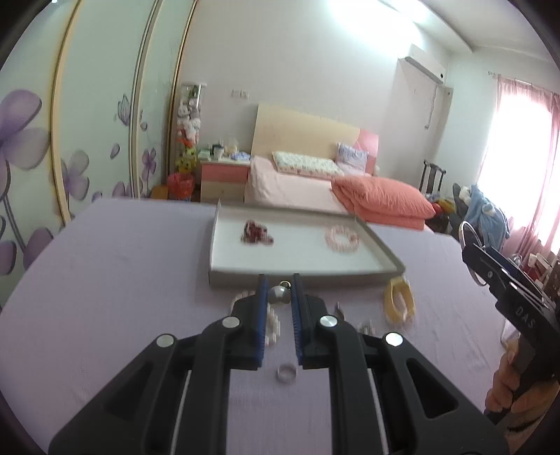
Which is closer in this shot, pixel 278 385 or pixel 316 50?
pixel 278 385

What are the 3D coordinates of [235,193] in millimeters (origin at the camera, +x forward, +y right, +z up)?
(2016, -420, 337)

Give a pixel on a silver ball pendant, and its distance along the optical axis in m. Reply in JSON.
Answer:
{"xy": [279, 294], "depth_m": 0.117}

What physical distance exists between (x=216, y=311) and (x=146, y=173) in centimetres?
169.2

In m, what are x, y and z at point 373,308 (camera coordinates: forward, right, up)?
(0.288, 0.143, -0.121)

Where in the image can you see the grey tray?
[305, 280]

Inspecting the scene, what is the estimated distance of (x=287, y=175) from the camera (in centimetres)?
182.4

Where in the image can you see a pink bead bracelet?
(341, 240)

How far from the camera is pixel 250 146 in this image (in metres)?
2.155

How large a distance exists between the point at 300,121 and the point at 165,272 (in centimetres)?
216.7

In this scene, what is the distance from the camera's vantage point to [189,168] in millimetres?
1922

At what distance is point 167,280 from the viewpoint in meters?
0.259

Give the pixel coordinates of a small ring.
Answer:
[286,373]

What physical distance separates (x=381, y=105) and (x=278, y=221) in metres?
2.577

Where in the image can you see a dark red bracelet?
(256, 233)

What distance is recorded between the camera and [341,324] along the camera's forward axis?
70 mm

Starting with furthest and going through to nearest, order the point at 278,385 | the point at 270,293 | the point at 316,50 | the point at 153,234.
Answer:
the point at 316,50, the point at 153,234, the point at 278,385, the point at 270,293

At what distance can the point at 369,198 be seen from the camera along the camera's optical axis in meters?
1.242

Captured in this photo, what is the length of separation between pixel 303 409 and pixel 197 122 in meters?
2.162

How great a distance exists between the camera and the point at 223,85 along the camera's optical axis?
69.41 inches

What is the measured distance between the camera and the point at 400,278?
0.299 m

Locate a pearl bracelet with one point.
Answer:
[273, 326]

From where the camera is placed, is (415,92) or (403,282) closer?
(403,282)
